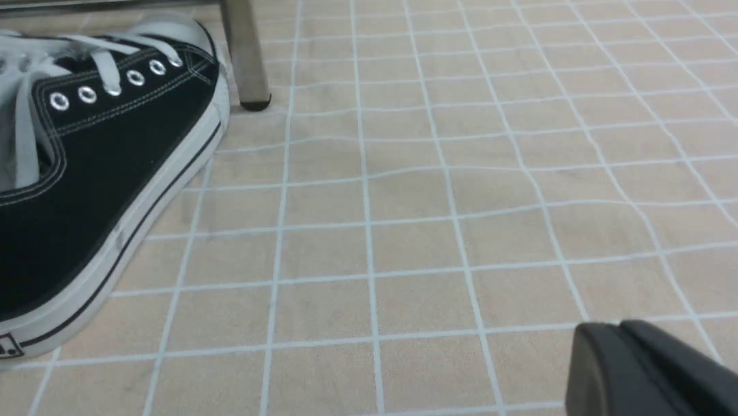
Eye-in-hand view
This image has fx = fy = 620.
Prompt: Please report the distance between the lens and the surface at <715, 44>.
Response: 47.7 centimetres

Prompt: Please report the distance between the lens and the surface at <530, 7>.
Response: 55.1 centimetres

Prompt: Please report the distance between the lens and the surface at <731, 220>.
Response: 32.1 centimetres

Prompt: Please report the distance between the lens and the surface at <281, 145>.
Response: 39.4 centimetres

